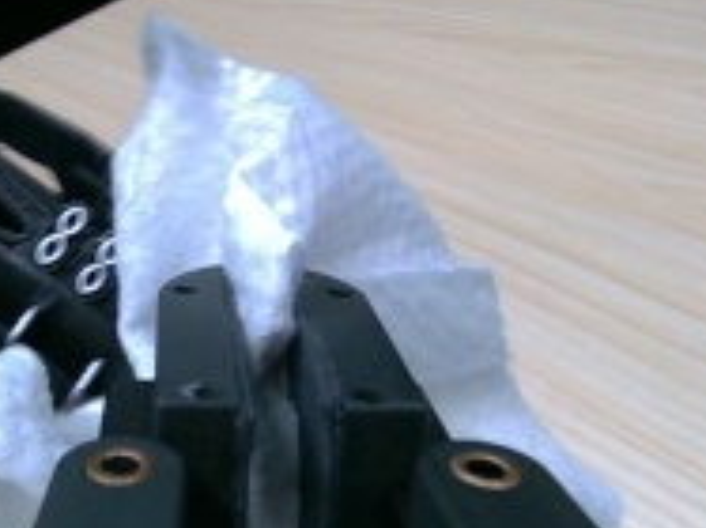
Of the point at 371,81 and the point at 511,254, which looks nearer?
the point at 511,254

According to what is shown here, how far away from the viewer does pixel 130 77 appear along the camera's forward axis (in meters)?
0.46

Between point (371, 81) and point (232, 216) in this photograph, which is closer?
point (232, 216)

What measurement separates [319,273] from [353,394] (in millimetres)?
36

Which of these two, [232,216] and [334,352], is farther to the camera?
[232,216]

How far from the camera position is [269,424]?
94 mm

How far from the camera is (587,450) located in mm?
234

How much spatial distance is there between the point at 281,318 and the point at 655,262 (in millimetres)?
220

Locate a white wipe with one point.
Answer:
(262, 179)

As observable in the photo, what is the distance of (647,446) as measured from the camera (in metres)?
0.23

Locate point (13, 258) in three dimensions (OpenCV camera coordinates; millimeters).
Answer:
(-56, -1, 129)

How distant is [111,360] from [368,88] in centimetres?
30.0

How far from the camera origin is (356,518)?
0.07 m

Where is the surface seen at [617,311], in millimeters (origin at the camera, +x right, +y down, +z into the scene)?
(78, 15, 274)

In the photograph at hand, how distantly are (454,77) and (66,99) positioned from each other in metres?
0.21

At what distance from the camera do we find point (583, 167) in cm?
33.6

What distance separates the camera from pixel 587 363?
0.845 ft

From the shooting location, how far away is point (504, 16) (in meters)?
0.45
